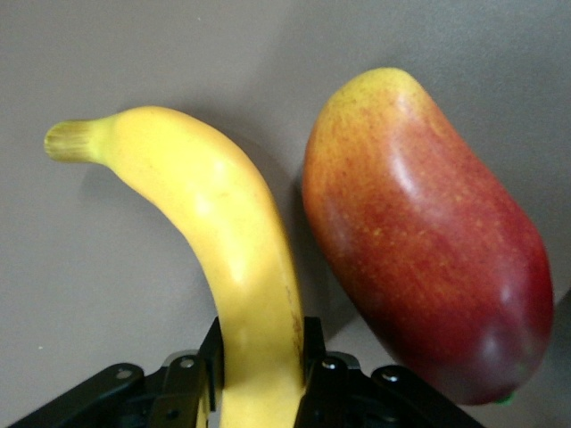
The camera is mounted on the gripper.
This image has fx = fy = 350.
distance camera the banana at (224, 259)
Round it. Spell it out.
twelve centimetres

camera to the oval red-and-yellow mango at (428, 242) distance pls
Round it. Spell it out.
ten centimetres

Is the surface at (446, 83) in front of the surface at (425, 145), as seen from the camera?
no

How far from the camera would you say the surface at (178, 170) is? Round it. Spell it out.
twelve centimetres

